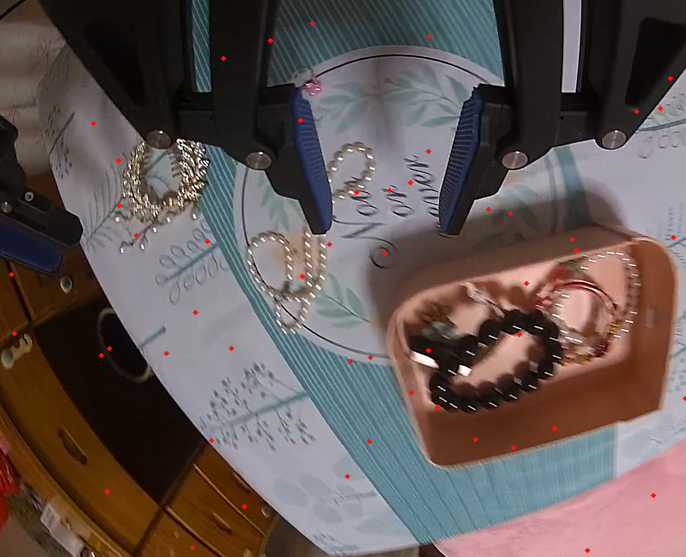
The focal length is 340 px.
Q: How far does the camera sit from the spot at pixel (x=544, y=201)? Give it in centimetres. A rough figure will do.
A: Depth: 19 cm.
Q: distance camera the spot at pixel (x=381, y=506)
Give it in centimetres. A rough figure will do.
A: I'd estimate 31 cm.
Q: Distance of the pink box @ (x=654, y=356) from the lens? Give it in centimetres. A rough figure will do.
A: Its depth is about 17 cm.
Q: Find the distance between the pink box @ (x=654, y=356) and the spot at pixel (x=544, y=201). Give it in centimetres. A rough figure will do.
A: Straight line: 14 cm.
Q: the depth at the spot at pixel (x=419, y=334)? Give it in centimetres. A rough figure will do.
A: Its depth is about 23 cm.
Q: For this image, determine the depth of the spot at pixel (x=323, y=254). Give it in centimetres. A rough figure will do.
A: Estimated at 24 cm.
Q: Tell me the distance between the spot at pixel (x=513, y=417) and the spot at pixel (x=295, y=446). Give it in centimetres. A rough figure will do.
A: It's about 20 cm.
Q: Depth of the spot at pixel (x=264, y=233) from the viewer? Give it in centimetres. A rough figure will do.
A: About 24 cm from the camera.
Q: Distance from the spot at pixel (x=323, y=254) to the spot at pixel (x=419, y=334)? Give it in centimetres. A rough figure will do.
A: 9 cm or so.
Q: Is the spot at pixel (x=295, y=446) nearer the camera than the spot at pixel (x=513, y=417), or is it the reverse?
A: The spot at pixel (x=513, y=417) sits closer.
